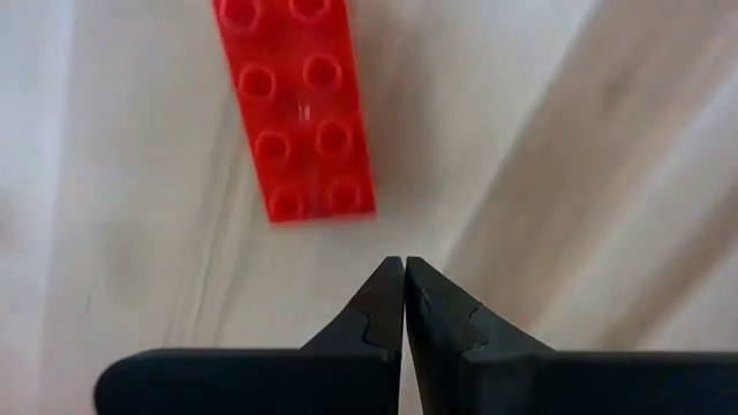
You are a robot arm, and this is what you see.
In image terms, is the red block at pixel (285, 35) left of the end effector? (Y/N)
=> Y.
